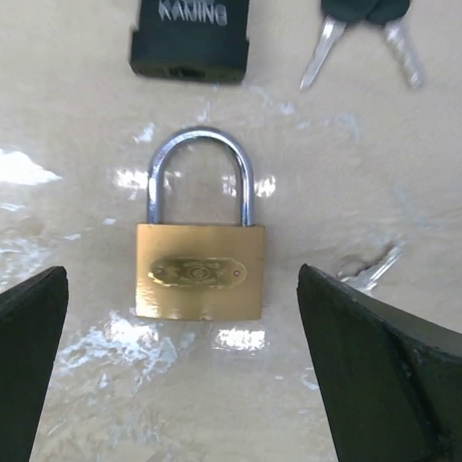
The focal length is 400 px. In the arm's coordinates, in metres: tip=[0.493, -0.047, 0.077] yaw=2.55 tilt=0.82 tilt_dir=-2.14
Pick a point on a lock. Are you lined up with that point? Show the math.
Lock: at (200, 272)
Going straight down, the gripper lands at: (184, 256)
Error right in the picture ≈ 0.009 m
Error up in the picture ≈ -0.007 m
Picture right, in the arm's axes = (cos(yaw), sin(yaw)) = (cos(2.55), sin(2.55)) = (-0.830, 0.558)
Picture up, in the arm's axes = (-sin(yaw), cos(yaw)) = (-0.558, -0.830)
Move = error right × picture right + error up × picture up = 0.009 × (-0.830, 0.558) + (-0.007) × (-0.558, -0.830) = (-0.004, 0.011) m
Goal = tip + move = (0.493, -0.047) + (-0.004, 0.011) = (0.489, -0.036) m
Length of the move = √((-0.004)² + 0.011²) = 0.012 m
Lined up (within 0.02 m)? 0.012 < 0.02, so yes
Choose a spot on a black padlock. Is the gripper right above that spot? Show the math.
Black padlock: at (189, 38)
Going straight down, the gripper lands at: (184, 256)
Error right in the picture ≈ 0.003 m
Error up in the picture ≈ 0.103 m
Picture right, in the arm's axes = (cos(yaw), sin(yaw)) = (cos(2.55), sin(2.55)) = (-0.830, 0.558)
Picture up, in the arm's axes = (-sin(yaw), cos(yaw)) = (-0.558, -0.830)
Move = error right × picture right + error up × picture up = 0.003 × (-0.830, 0.558) + 0.103 × (-0.558, -0.830) = (-0.060, -0.084) m
Goal = tip + move = (0.493, -0.047) + (-0.060, -0.084) = (0.433, -0.131) m
Length of the move = √((-0.060)² + (-0.084)²) = 0.103 m
Lined up (within 0.02 m)? 0.103 ≥ 0.02, so no
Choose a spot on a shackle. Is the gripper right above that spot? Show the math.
Shackle: at (189, 135)
Going straight down, the gripper lands at: (184, 256)
Error right in the picture ≈ 0.003 m
Error up in the picture ≈ 0.062 m
Picture right, in the arm's axes = (cos(yaw), sin(yaw)) = (cos(2.55), sin(2.55)) = (-0.830, 0.558)
Picture up, in the arm's axes = (-sin(yaw), cos(yaw)) = (-0.558, -0.830)
Move = error right × picture right + error up × picture up = 0.003 × (-0.830, 0.558) + 0.062 × (-0.558, -0.830) = (-0.037, -0.050) m
Goal = tip + move = (0.493, -0.047) + (-0.037, -0.050) = (0.456, -0.097) m
Length of the move = √((-0.037)² + (-0.050)²) = 0.062 m
Lined up (within 0.02 m)? 0.062 ≥ 0.02, so no
